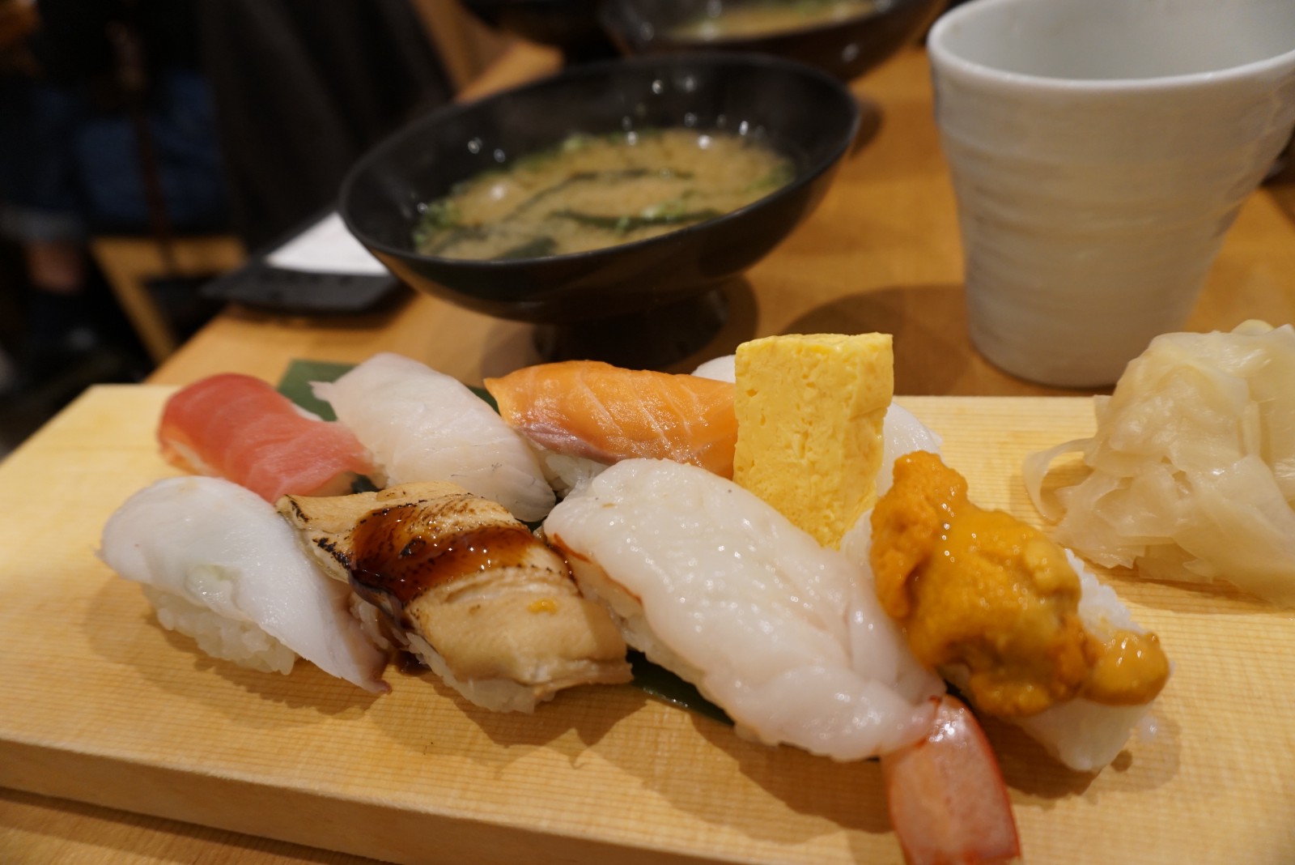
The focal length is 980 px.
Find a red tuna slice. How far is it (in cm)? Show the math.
Position in the image: (256, 441)
Edges: (163, 412), (368, 471)
Apparent span = sqrt((368 - 163)**2 + (471 - 412)**2) = 213 px
True span ~ 4.5 cm
Distance = focal length * true span / apparent span = 980 * 4.5 / 213 = 20.7 cm
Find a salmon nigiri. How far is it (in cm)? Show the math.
Position in the image: (621, 412)
Edges: (486, 389), (735, 430)
Apparent span = sqrt((735 - 486)**2 + (430 - 389)**2) = 252 px
True span ~ 4.8 cm
Distance = focal length * true span / apparent span = 980 * 4.8 / 252 = 18.7 cm
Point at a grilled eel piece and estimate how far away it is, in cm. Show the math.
Position in the image: (464, 590)
Edges: (282, 497), (622, 681)
Apparent span = sqrt((622 - 282)**2 + (681 - 497)**2) = 387 px
True span ~ 6.3 cm
Distance = focal length * true span / apparent span = 980 * 6.3 / 387 = 16.0 cm
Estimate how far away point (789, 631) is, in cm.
14.5
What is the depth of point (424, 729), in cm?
16.4
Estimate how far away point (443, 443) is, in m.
0.191
